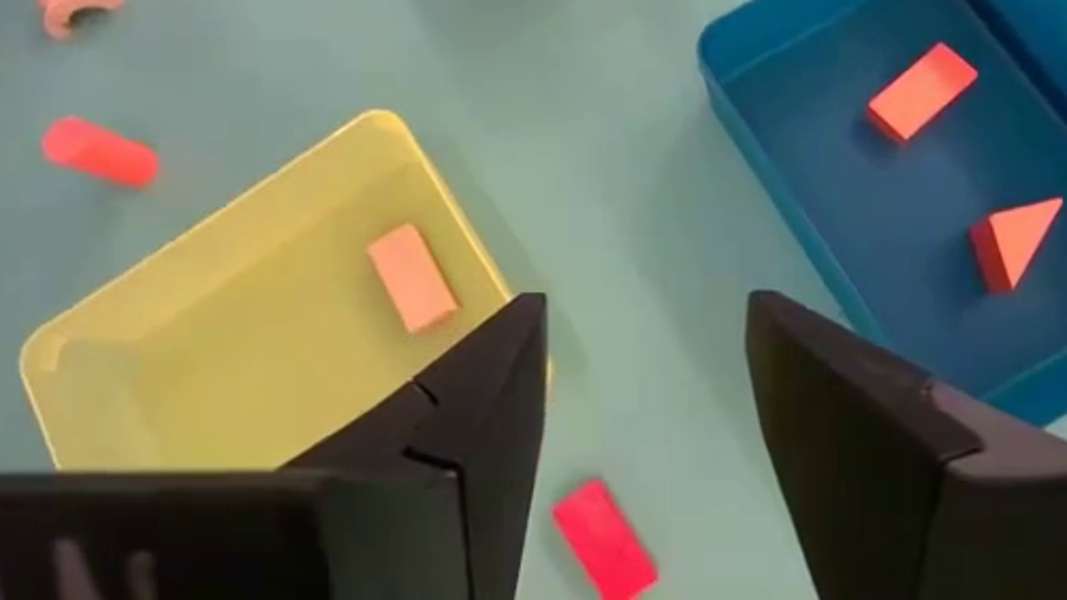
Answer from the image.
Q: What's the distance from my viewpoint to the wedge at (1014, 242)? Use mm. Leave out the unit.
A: 369
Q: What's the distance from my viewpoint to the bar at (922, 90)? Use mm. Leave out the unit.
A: 410
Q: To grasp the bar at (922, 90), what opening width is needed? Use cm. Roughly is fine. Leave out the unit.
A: 3
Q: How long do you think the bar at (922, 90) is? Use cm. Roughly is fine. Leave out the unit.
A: 6
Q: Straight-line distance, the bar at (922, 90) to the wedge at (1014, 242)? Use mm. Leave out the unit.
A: 102
